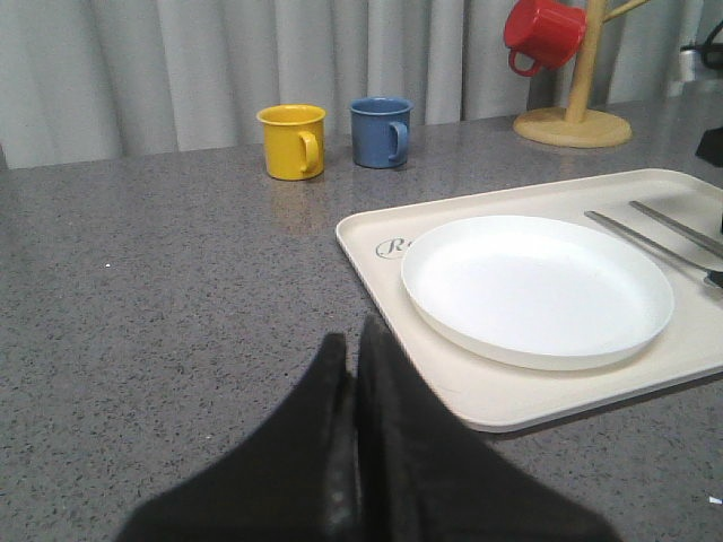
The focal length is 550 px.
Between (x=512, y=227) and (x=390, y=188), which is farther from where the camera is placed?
(x=390, y=188)

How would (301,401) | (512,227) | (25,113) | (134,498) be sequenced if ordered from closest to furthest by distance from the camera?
(301,401), (134,498), (512,227), (25,113)

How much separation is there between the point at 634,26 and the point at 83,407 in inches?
34.27

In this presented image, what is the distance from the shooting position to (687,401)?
313 millimetres

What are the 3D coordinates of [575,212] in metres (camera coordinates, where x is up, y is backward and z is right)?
(0.032, -0.530, 0.203)

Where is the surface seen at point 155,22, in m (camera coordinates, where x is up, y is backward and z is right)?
(0.263, -0.657, -0.244)

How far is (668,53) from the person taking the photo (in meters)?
0.88

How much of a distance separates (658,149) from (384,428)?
72.0 cm

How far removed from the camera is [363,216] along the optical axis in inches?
20.17

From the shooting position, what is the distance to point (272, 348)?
0.36m

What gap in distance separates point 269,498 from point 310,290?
0.36 metres

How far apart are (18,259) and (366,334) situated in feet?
1.52

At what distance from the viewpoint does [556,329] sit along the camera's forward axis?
36.9cm

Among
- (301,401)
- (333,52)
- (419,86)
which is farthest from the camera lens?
(419,86)

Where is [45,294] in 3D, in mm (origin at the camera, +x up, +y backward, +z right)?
(-37, -427, -242)

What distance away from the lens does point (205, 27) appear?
0.66 m

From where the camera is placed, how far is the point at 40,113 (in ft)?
2.15

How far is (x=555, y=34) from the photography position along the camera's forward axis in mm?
654

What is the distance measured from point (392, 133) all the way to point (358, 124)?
0.04 m

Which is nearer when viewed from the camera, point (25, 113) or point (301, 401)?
point (301, 401)

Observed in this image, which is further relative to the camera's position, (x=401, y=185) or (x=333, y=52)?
(x=333, y=52)

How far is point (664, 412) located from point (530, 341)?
8.3cm

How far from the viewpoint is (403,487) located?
68mm
